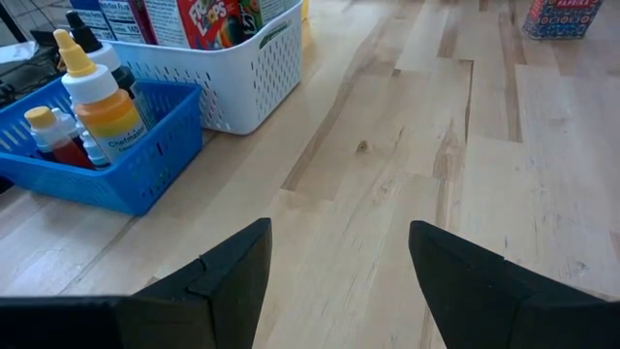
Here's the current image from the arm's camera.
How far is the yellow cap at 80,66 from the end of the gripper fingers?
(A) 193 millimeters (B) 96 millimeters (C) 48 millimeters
(A) 193 millimeters
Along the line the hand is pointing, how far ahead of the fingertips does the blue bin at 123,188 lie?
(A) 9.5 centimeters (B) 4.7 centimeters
(A) 9.5 centimeters
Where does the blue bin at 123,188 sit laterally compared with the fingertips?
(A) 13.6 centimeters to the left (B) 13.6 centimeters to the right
(A) 13.6 centimeters to the left
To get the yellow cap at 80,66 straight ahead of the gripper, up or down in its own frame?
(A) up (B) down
(A) up
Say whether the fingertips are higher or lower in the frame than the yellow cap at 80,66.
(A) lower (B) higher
(A) lower
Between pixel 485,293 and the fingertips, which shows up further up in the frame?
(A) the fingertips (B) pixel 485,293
(A) the fingertips
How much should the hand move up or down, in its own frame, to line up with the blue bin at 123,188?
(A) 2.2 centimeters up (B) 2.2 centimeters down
(B) 2.2 centimeters down
